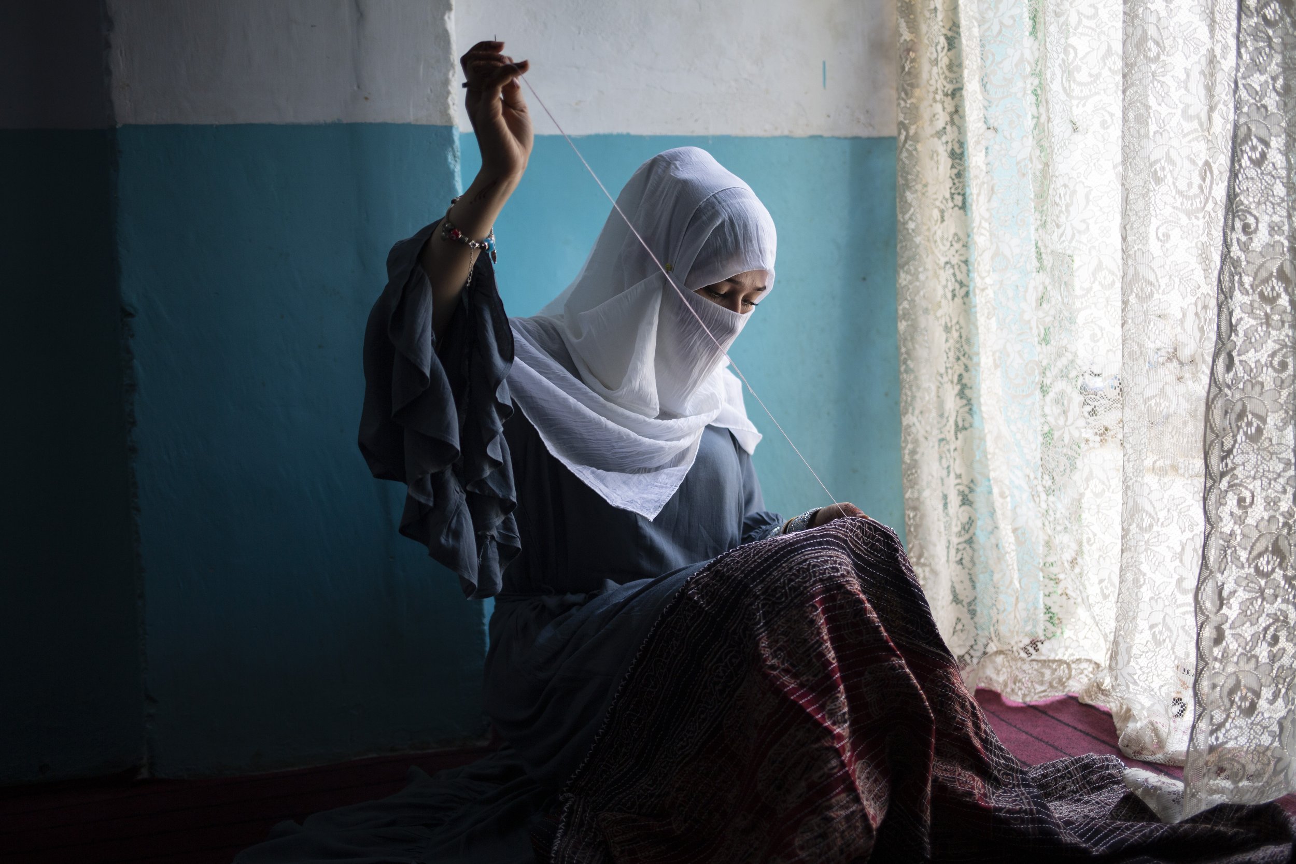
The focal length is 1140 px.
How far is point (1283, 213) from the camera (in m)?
1.106
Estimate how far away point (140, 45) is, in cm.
140.6
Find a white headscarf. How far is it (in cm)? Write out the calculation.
Location: (646, 335)
Opposite edges: (591, 487), (710, 156)
Apparent size = sqrt((710 - 591)**2 + (487 - 156)**2) = 352 px
True size ~ 41.1 cm
Distance = focal length * true size / apparent size = 1140 * 41.1 / 352 = 133.1 cm
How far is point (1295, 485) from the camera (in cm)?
111.9
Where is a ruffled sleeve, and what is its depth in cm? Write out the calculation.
Location: (444, 418)
Opposite edges: (415, 236), (472, 596)
Apparent size = sqrt((472 - 415)**2 + (596 - 236)**2) = 364 px
True size ~ 37.4 cm
Distance = focal length * true size / apparent size = 1140 * 37.4 / 364 = 117.1 cm
